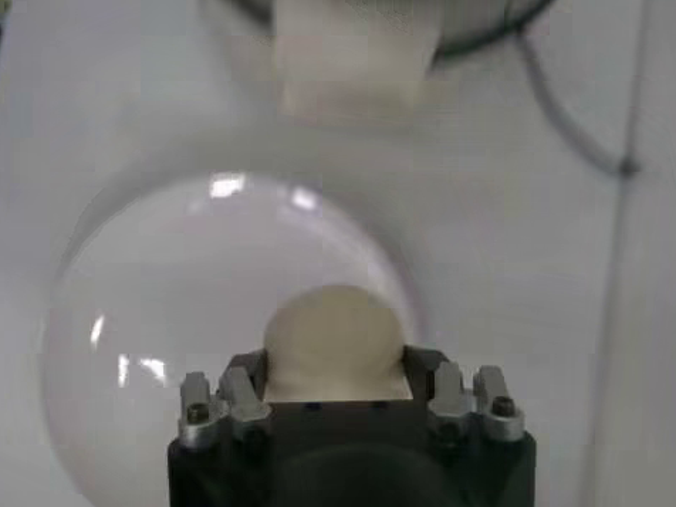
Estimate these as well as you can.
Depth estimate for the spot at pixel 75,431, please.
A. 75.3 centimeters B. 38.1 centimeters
B. 38.1 centimeters

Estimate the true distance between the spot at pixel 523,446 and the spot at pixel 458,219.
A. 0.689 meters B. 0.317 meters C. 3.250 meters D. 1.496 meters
B. 0.317 meters

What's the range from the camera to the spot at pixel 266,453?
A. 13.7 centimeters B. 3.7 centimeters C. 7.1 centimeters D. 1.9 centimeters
A. 13.7 centimeters

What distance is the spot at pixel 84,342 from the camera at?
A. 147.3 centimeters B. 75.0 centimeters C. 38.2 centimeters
C. 38.2 centimeters

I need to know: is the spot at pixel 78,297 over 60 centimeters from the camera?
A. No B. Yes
A. No

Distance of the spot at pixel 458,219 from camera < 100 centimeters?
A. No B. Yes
B. Yes

